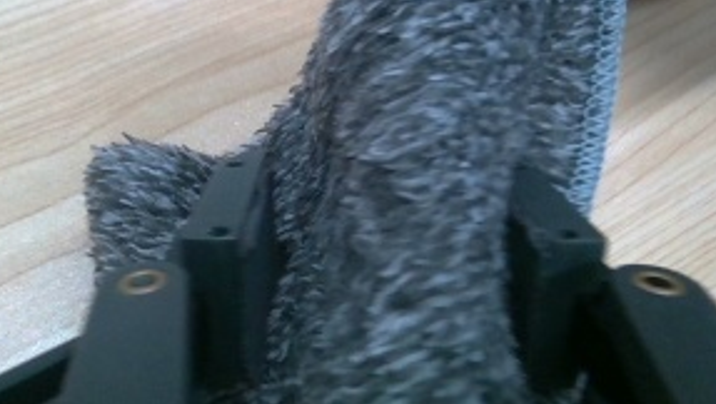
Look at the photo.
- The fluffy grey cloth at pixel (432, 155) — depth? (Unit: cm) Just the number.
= 8.0
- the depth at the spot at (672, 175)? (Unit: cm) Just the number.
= 16.1
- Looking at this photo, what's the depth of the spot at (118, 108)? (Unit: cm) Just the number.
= 14.2
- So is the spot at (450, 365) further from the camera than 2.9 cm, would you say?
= Yes.
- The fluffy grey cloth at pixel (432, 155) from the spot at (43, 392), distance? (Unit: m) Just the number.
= 0.063
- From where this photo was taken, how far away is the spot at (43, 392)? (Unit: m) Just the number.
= 0.070
